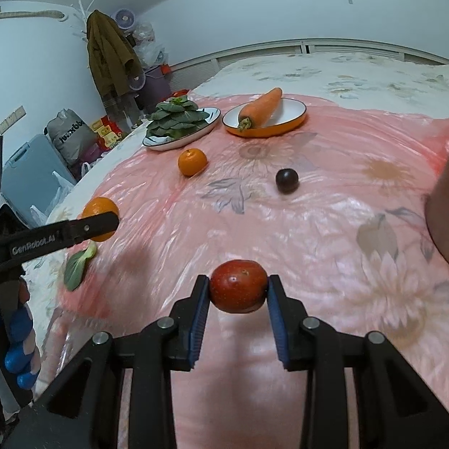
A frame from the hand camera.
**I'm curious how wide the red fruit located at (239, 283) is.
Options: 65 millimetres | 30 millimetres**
30 millimetres

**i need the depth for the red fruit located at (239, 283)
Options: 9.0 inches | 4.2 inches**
4.2 inches

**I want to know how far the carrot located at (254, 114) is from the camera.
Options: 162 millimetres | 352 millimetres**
352 millimetres

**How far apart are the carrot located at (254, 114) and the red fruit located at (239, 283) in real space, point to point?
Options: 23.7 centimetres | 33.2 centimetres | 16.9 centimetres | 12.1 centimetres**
33.2 centimetres

